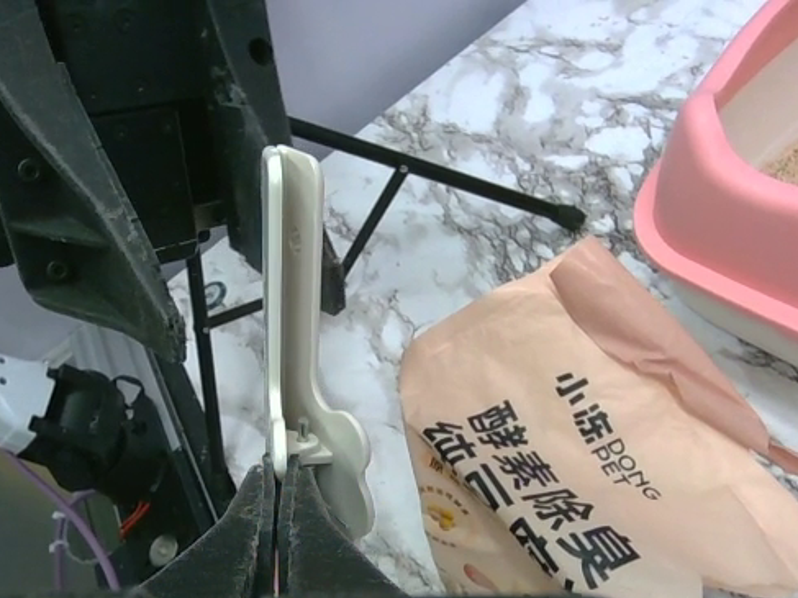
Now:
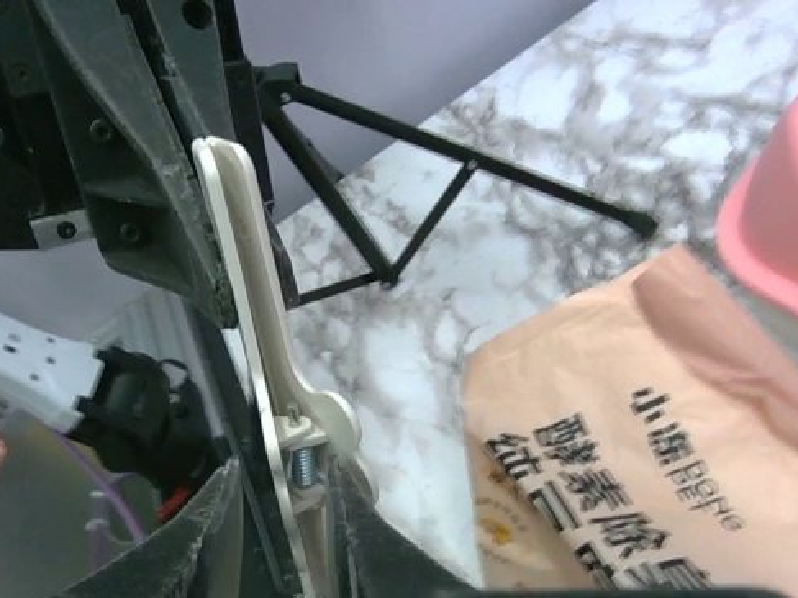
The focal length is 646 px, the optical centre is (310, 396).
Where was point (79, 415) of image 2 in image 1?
[32, 434]
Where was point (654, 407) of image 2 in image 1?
[576, 389]
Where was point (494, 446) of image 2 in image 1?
[431, 434]
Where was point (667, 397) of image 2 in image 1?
[587, 380]
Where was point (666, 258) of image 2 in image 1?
[579, 249]
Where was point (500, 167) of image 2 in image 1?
[433, 170]
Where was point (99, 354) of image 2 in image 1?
[50, 373]
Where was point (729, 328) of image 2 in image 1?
[638, 310]
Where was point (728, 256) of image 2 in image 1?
[646, 243]
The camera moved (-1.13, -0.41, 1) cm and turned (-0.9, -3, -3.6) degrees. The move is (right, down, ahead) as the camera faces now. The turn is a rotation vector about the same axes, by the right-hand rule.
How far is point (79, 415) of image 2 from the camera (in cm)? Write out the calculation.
Same point in image 1: (32, 434)
Lens distortion: small
With the camera's turn undone = (32, 434) rotated by (0.9, 3, 3.6) degrees = (70, 407)
Disparity in x = 70 - 79 = -9 px, too small to triangulate
Estimated depth ≈ 49.7 cm
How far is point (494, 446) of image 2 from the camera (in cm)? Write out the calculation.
Same point in image 1: (431, 434)
Lens distortion: small
With the camera's turn undone = (431, 434) rotated by (0.9, 3, 3.6) degrees = (464, 433)
Disparity in x = 464 - 494 = -30 px
Pixels from centre = 464 - 310 = 154 px
Depth = (focal length * move right - pixels from centre * move ahead) / disparity = (646 * (-1.13) - 154 * 1) / (-30) = (-729.98 - 154) / (-30) = -883.98 / (-30) = 29.5 cm
